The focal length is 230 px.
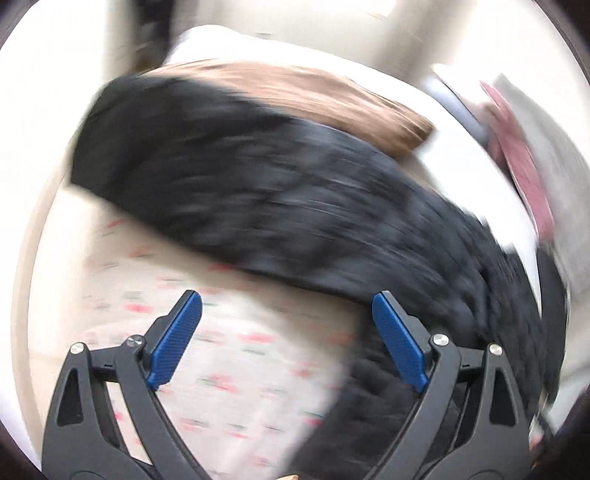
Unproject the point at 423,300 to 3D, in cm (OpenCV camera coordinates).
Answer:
(12.0, 5.9, 16.8)

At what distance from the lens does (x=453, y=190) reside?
37.6 cm

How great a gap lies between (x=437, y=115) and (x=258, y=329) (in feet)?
3.63

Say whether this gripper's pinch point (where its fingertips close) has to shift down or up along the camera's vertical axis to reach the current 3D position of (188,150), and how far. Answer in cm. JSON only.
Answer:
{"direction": "up", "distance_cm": 10.4}

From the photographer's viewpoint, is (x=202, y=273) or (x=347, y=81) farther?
(x=347, y=81)

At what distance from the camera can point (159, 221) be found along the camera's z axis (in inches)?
6.47

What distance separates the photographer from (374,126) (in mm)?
279

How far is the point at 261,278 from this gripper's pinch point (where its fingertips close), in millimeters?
50

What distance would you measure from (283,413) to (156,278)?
13.7cm

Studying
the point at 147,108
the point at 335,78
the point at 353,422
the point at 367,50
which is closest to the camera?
the point at 353,422

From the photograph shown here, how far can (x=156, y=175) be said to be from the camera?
16.4 cm

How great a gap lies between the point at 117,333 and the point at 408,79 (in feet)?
8.40

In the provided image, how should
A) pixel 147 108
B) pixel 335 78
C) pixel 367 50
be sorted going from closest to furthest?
pixel 147 108
pixel 335 78
pixel 367 50

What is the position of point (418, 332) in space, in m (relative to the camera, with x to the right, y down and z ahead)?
(0.052, 0.040, 0.073)

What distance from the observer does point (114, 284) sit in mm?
132

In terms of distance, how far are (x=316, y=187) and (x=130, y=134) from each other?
0.17 m

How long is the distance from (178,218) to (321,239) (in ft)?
0.37

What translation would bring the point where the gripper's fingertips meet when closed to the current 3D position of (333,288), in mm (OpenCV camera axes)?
(34, 5, 29)

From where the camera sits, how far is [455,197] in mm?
361

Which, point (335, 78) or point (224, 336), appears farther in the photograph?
point (335, 78)

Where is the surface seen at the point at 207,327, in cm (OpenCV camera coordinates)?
(-5.7, 6.7, 14.3)

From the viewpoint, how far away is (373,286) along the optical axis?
161mm

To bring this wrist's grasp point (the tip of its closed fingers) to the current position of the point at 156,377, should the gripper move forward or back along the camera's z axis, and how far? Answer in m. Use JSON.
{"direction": "back", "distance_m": 0.075}

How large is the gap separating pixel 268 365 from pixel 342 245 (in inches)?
4.11

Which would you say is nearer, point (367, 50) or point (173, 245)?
point (173, 245)

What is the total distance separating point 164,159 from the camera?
0.16 metres

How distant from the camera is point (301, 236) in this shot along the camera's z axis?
6.48 inches
